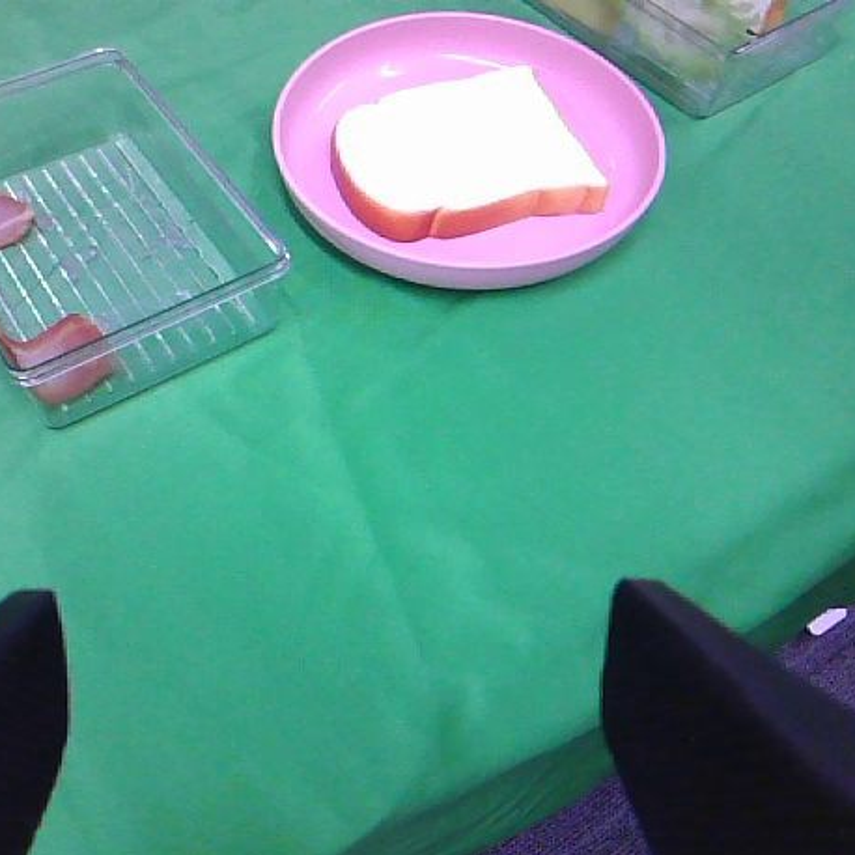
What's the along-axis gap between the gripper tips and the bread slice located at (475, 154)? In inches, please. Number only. 16.0
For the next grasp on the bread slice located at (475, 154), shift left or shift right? right
